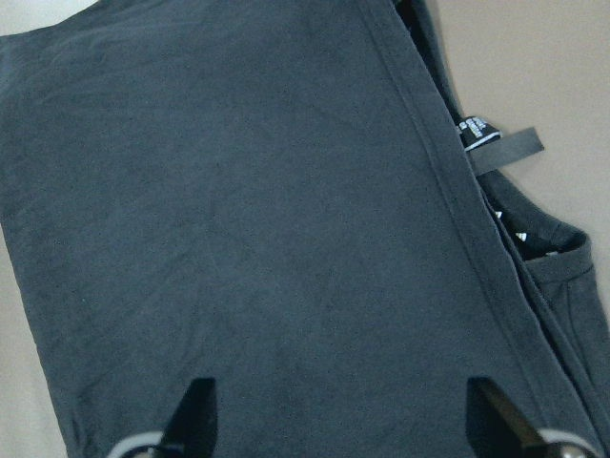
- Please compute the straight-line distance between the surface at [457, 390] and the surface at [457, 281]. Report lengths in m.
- My estimate is 0.062 metres.
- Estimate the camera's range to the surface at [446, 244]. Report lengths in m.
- Its depth is about 0.271 metres.
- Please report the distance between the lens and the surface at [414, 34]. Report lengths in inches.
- Its depth is about 11.9 inches.
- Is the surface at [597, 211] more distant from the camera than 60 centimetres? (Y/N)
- N.
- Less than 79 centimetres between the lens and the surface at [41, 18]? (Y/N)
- Y.
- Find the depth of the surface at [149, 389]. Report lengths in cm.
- 29.2 centimetres from the camera.
